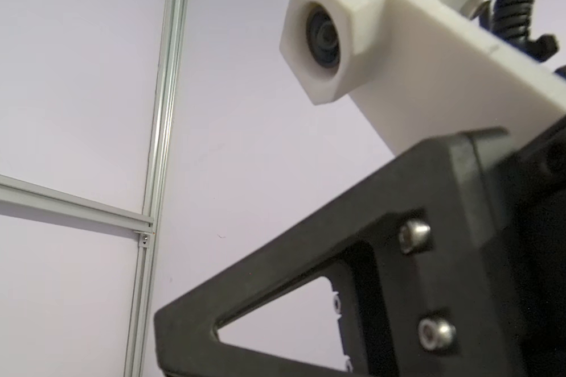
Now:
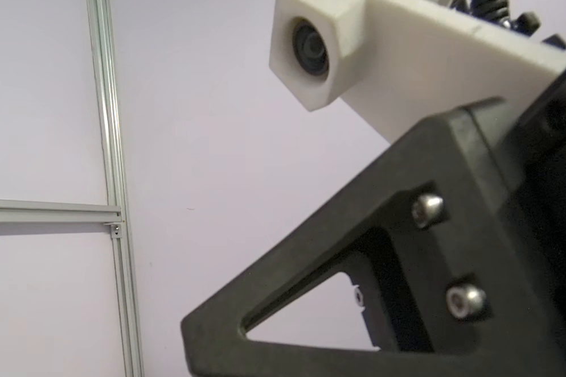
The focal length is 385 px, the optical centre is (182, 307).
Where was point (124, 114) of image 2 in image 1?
[176, 133]
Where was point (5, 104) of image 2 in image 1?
[72, 100]
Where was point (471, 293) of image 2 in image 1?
moved
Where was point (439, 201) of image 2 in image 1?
moved
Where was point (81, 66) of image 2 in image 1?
[146, 80]
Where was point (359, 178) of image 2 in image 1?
moved
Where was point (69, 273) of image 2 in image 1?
[93, 270]
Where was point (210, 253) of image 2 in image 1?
hidden
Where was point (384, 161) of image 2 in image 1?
moved
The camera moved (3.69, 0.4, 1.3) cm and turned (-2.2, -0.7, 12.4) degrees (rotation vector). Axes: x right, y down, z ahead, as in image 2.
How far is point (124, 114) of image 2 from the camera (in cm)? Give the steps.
Same point in image 1: (176, 133)
Lens distortion: small, but non-square pixels can throw off triangulation
Estimated depth ≈ 77.4 cm
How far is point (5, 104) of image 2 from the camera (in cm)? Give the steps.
Same point in image 1: (72, 100)
Lens distortion: small, but non-square pixels can throw off triangulation
Estimated depth ≈ 56.9 cm
